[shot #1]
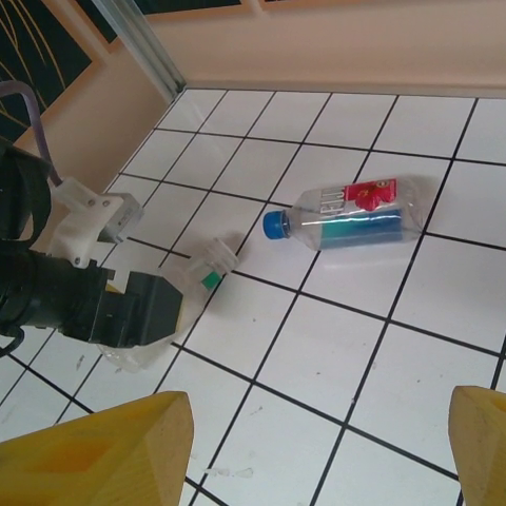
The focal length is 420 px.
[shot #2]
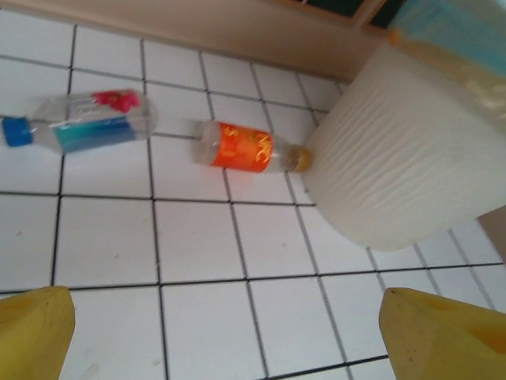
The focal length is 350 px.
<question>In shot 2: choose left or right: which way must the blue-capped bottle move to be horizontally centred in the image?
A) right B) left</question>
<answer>A) right</answer>
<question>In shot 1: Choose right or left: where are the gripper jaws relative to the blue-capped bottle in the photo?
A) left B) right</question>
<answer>A) left</answer>
